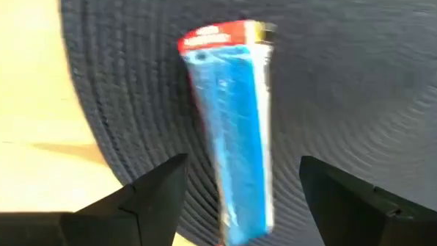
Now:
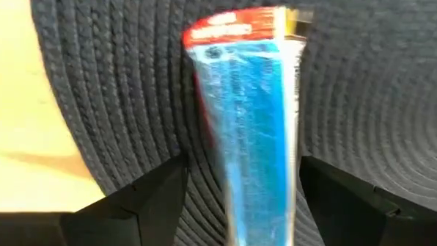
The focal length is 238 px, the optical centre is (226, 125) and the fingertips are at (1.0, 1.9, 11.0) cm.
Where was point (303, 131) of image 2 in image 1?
[275, 113]
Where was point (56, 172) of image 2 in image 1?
[76, 159]
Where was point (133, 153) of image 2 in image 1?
[140, 140]
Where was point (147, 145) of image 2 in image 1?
[151, 132]
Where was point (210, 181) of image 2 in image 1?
[203, 160]
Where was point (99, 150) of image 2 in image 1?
[112, 138]
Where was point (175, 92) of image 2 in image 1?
[173, 88]
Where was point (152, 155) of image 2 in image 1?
[155, 141]
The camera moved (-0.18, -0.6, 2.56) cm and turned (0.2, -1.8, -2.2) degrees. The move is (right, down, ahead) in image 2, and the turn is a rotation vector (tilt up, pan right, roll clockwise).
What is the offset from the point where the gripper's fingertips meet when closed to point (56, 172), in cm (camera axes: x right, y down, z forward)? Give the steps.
Same point in image 1: (76, 159)
Lens distortion: small
Corrected for the turn = (76, 159) rotated by (-0.2, 1.8, 2.2) degrees = (85, 154)
Disparity in x = 85 - 56 = 29 px
Pixels from centre = 85 - 226 = -141 px
Depth = (focal length * move right - pixels from centre * move ahead) / disparity = (238 * (-0.18) - (-141) * 2.56) / 29 = (-42.84 - (-360.96)) / 29 = 318.12 / 29 = 11.0 cm
Right of the camera = (x - centre x) * depth / focal length = (56 - 226) * 11.0 / 238 = -7.9 cm
Down from the camera = (y - centre y) * depth / focal length = (172 - 125) * 11.0 / 238 = 2.2 cm
Offset = (right, down, depth) - fingertips = (-7.9, 2.2, 11.0) - (1.0, 1.9, 11.0) = (-8.9, 0.3, 0.0) cm
Between the fingers? no
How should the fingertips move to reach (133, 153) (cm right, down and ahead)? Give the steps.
Same point in image 1: (140, 140)
Lens distortion: small
Corrected for the turn = (140, 140) rotated by (-0.2, 1.8, 2.2) degrees = (148, 138)
Disparity in x = 148 - 133 = 15 px
Pixels from centre = 148 - 226 = -78 px
Depth = (focal length * move right - pixels from centre * move ahead) / disparity = (238 * (-0.18) - (-78) * 2.56) / 15 = (-42.84 - (-199.68)) / 15 = 156.84 / 15 = 10.5 cm
Right of the camera = (x - centre x) * depth / focal length = (133 - 226) * 10.5 / 238 = -4.1 cm
Down from the camera = (y - centre y) * depth / focal length = (153 - 125) * 10.5 / 238 = 1.2 cm
Offset = (right, down, depth) - fingertips = (-4.1, 1.2, 10.5) - (1.0, 1.9, 11.0) = (-5.1, -0.7, -0.5) cm
Between the fingers? no
